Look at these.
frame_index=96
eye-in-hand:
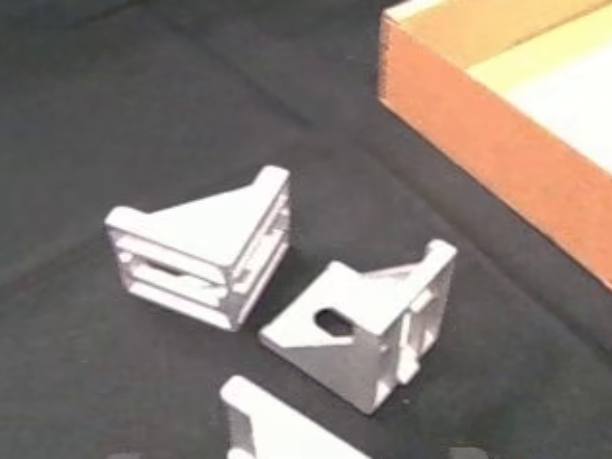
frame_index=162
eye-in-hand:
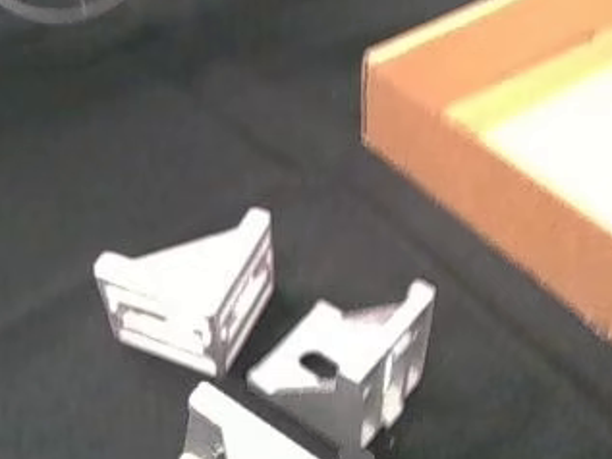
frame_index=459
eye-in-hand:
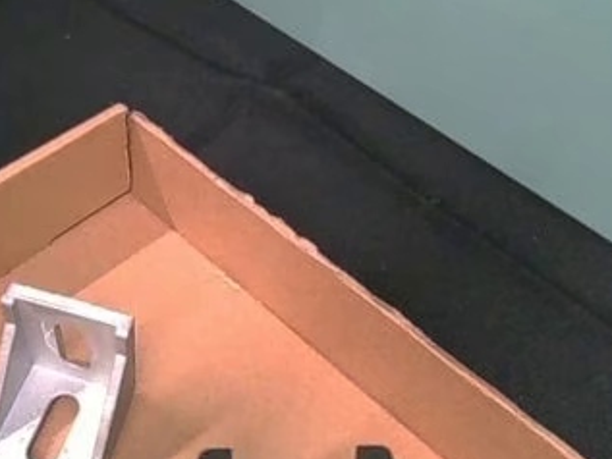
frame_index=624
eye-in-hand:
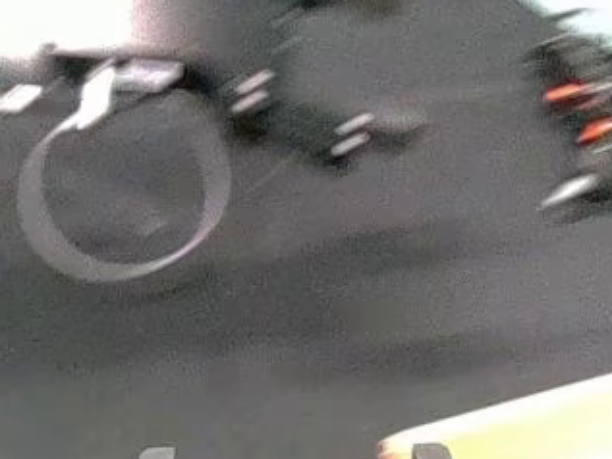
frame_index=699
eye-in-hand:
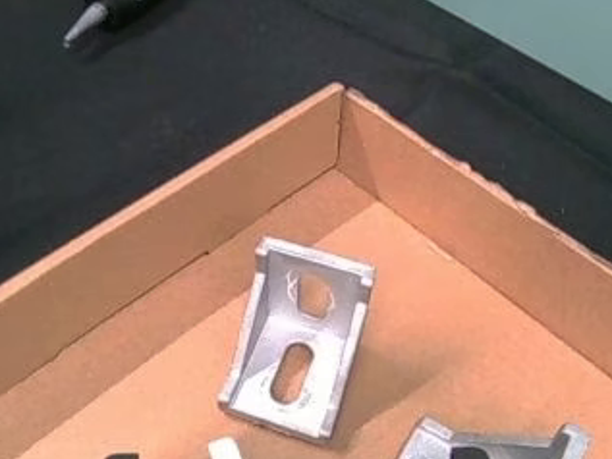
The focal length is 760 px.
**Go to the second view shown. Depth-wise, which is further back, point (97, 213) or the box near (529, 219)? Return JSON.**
{"value": "point (97, 213)"}

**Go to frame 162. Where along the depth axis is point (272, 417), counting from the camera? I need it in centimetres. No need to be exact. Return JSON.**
{"value_cm": 22}

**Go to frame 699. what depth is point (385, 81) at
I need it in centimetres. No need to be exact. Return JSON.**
{"value_cm": 34}

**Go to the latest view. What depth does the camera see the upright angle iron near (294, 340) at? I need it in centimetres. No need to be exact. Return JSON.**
{"value_cm": 24}

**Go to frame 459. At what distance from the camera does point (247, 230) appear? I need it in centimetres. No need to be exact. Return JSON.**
{"value_cm": 24}

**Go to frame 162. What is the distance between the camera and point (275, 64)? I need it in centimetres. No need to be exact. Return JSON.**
{"value_cm": 35}

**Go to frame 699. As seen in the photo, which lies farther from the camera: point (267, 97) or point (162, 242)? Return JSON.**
{"value": "point (267, 97)"}

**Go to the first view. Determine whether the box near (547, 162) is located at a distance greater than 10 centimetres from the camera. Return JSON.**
{"value": true}

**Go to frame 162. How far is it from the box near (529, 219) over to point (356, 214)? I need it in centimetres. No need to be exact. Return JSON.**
{"value_cm": 6}

